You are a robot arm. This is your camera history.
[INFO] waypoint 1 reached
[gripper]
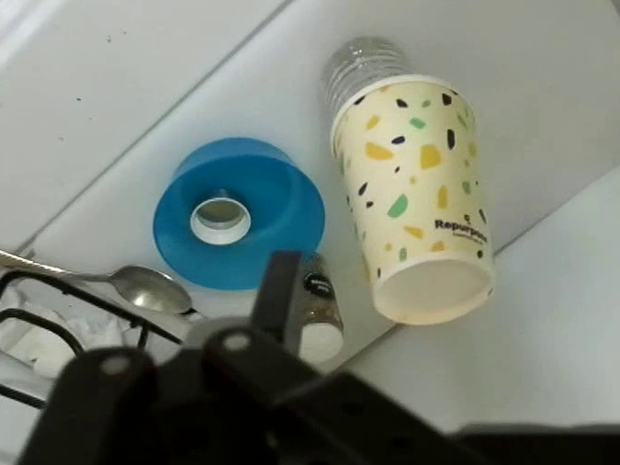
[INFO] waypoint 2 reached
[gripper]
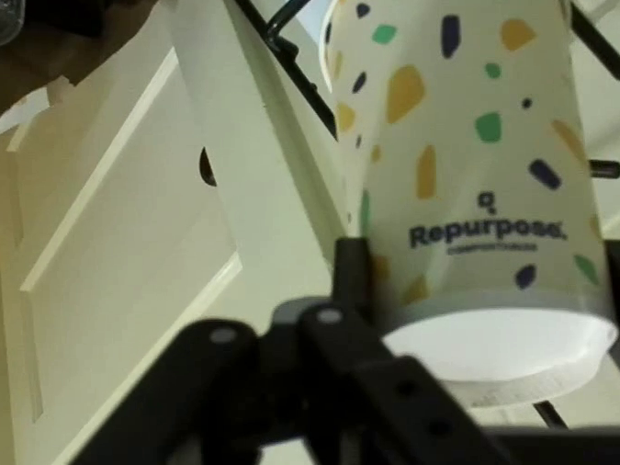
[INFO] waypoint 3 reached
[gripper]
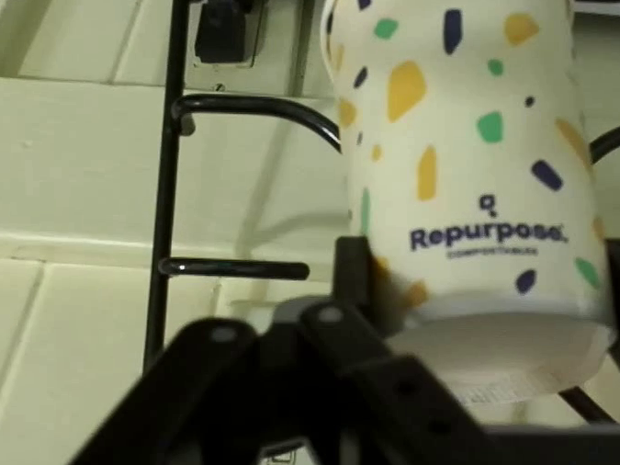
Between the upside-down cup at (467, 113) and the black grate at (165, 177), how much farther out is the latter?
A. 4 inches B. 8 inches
A. 4 inches
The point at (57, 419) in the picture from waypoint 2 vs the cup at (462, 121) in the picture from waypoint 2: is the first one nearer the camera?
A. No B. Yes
A. No
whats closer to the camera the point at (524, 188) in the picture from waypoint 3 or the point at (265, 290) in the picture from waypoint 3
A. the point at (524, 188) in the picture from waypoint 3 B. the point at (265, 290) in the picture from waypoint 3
A. the point at (524, 188) in the picture from waypoint 3
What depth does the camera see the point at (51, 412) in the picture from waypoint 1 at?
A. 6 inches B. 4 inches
B. 4 inches
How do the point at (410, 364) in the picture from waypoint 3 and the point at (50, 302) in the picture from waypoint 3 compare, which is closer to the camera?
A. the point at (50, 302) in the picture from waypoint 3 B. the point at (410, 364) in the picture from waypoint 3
B. the point at (410, 364) in the picture from waypoint 3
